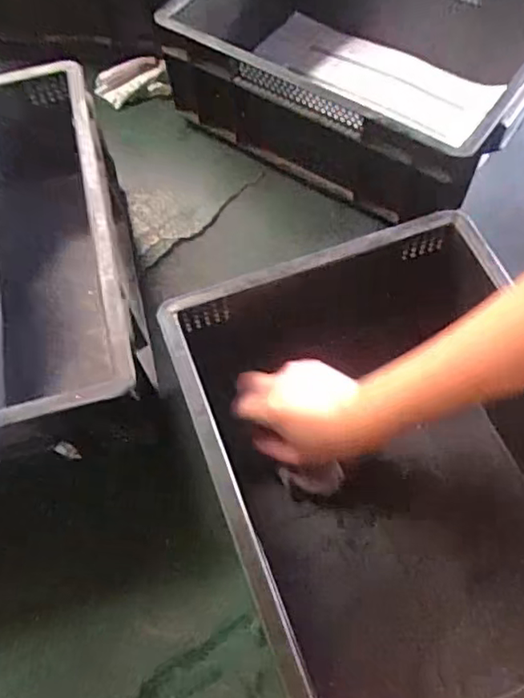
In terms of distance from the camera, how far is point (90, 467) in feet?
1.57

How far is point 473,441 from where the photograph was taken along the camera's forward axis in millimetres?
488

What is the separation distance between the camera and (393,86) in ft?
2.23

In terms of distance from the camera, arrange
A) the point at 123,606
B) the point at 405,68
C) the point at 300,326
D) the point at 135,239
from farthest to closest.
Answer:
the point at 405,68 > the point at 135,239 > the point at 300,326 > the point at 123,606

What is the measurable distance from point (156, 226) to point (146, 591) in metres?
0.35

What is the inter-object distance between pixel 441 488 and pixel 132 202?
41.4 centimetres

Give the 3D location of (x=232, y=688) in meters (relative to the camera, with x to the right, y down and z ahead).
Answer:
(-0.020, 0.239, 0.402)

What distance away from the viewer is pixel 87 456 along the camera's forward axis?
0.48m

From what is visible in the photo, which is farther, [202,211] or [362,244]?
[202,211]

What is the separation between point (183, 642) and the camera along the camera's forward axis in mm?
422

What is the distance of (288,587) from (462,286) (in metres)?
0.28

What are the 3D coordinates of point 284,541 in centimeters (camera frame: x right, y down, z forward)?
(1.7, 14.9, 44.5)

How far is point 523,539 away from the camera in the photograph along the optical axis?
452 millimetres

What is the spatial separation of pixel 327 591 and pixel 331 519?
0.174ft

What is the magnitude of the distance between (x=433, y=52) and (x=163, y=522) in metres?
0.60

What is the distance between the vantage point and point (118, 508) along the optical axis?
47.1 cm

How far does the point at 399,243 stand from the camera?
455 millimetres

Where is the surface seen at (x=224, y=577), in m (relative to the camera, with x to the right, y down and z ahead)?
(-0.028, 0.177, 0.445)

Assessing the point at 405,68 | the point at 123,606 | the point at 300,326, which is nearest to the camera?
the point at 123,606

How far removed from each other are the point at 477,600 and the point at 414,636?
2.20 inches

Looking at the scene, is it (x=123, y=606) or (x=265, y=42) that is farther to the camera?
(x=265, y=42)

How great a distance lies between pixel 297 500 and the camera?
461 mm

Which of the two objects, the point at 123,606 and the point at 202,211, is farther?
the point at 202,211
